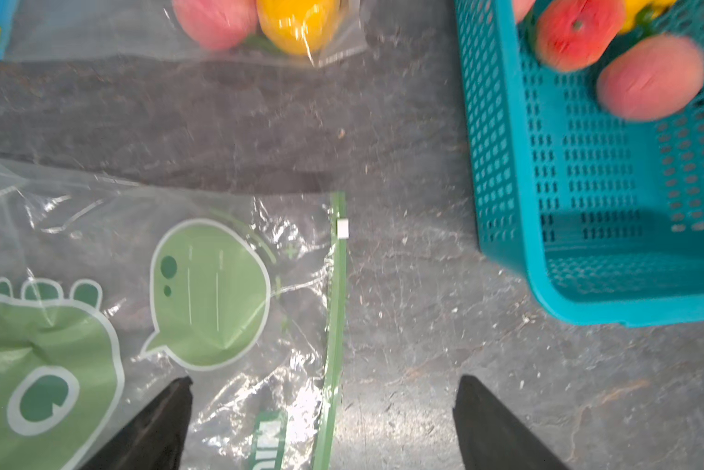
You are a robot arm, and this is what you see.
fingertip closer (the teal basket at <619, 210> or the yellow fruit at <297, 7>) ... The yellow fruit
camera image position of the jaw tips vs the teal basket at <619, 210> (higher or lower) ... Lower
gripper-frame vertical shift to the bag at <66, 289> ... Down: 2.9 in
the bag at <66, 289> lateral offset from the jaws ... Left: 8.2 in
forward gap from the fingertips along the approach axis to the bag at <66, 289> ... 5.5 in
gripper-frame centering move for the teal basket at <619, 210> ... Right: 12.0 in, down: 1.8 in
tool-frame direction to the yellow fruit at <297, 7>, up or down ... Up
